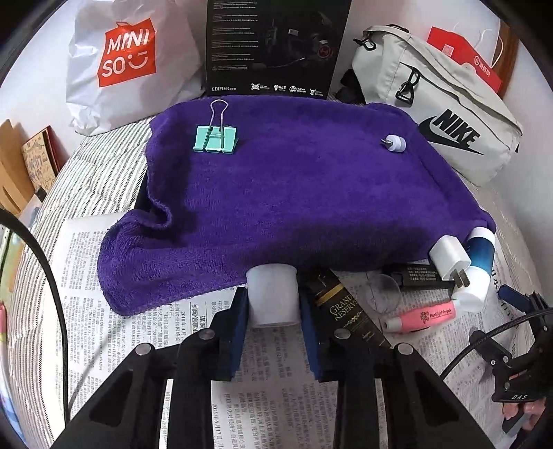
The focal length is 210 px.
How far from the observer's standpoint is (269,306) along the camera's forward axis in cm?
10.2

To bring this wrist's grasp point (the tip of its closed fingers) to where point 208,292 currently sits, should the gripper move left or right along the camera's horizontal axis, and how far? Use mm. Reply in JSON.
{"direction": "left", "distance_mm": 40}

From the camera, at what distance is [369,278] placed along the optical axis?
14.2 centimetres

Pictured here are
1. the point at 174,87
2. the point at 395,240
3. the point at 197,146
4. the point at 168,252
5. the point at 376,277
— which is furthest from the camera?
the point at 174,87

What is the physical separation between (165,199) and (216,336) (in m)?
0.11

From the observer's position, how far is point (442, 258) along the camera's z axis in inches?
5.13

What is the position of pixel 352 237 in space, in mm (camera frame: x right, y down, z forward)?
(46, -1, 116)

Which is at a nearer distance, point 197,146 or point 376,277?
point 376,277

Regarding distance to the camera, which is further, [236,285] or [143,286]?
[236,285]

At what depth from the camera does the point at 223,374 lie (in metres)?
0.06

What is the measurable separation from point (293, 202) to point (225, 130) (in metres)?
0.10

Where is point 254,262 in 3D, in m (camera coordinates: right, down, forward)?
(-0.009, 0.011, 0.108)

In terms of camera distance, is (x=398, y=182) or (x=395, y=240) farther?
(x=398, y=182)

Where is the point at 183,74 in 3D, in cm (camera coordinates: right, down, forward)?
(-13.3, -24.6, 22.3)

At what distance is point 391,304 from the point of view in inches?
5.20

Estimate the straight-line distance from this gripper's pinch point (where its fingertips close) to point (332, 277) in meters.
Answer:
0.04

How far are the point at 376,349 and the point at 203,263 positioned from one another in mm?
88

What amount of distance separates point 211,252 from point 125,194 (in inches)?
5.47

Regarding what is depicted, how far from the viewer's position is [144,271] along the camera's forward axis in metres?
0.09

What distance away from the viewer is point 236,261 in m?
0.10

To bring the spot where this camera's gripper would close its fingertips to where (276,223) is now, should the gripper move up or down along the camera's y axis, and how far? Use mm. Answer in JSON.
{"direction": "up", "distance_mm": 46}

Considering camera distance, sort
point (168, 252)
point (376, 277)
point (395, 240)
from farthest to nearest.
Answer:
point (376, 277) → point (395, 240) → point (168, 252)

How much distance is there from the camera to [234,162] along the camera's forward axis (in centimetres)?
18.7

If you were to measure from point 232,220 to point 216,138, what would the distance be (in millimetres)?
95

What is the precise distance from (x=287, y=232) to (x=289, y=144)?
0.11 m

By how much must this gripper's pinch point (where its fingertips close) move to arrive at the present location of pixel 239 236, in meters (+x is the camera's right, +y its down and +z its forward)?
(-0.023, -0.037, 0.015)

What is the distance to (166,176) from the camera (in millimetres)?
145
